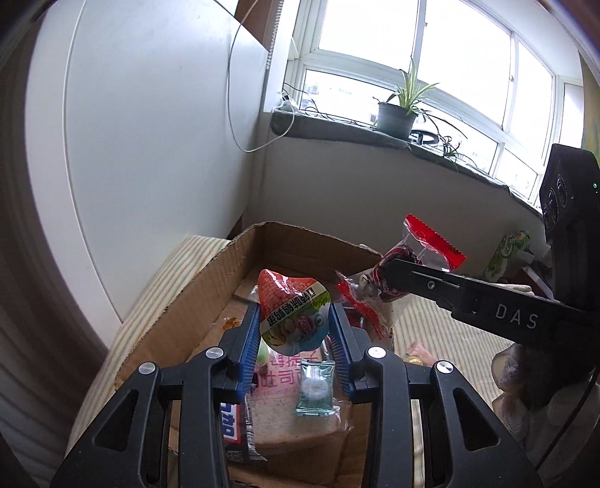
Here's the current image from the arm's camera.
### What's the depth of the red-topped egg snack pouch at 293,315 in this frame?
4.4 in

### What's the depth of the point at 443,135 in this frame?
23.1 in

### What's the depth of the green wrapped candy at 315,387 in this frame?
5.4 in

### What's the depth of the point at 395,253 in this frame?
6.1 in

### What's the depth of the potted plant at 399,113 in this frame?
24.4 in

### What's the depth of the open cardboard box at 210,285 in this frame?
8.3 in

